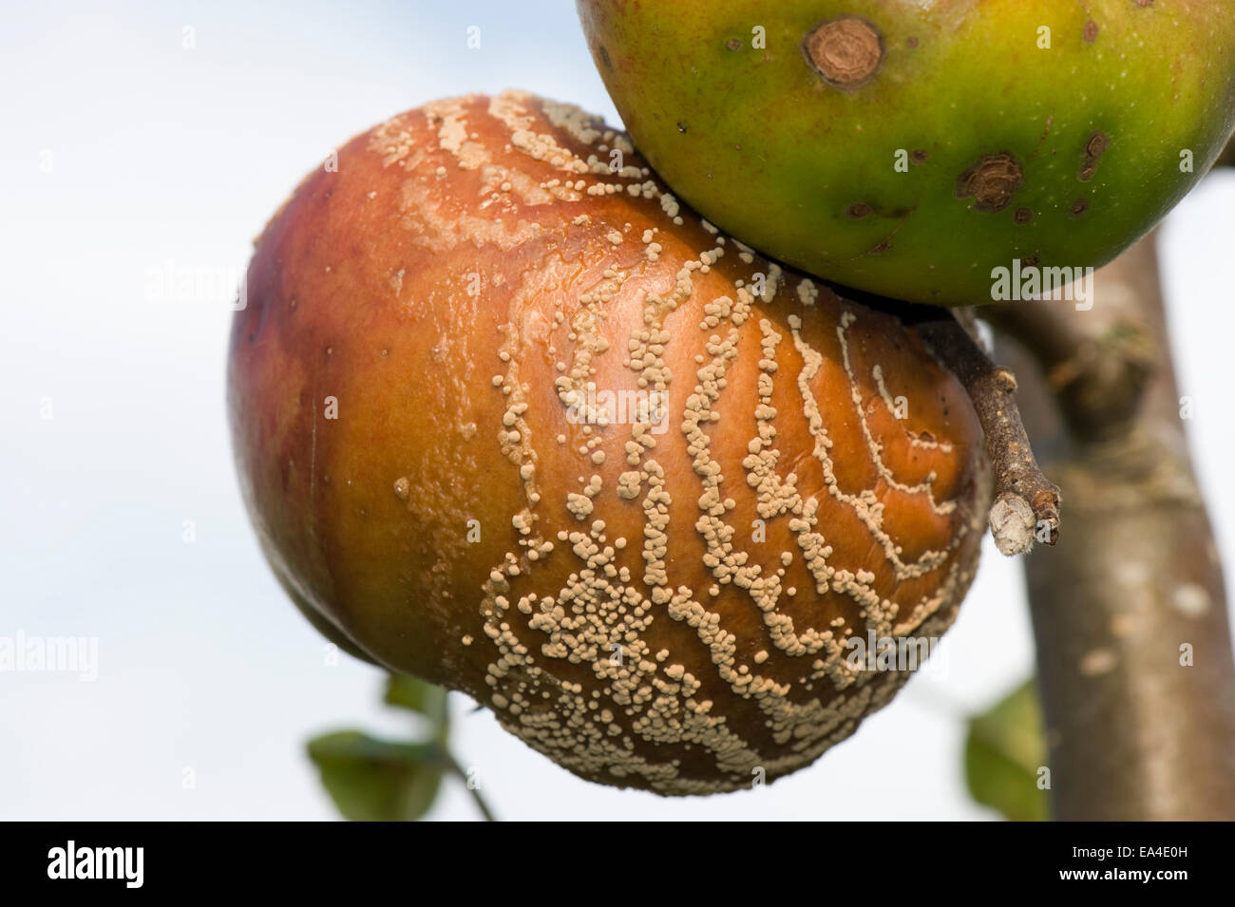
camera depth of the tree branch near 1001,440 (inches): 8
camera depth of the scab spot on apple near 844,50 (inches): 7
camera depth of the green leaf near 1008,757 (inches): 14
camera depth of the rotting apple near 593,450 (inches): 8
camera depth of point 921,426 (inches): 8
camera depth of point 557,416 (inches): 8
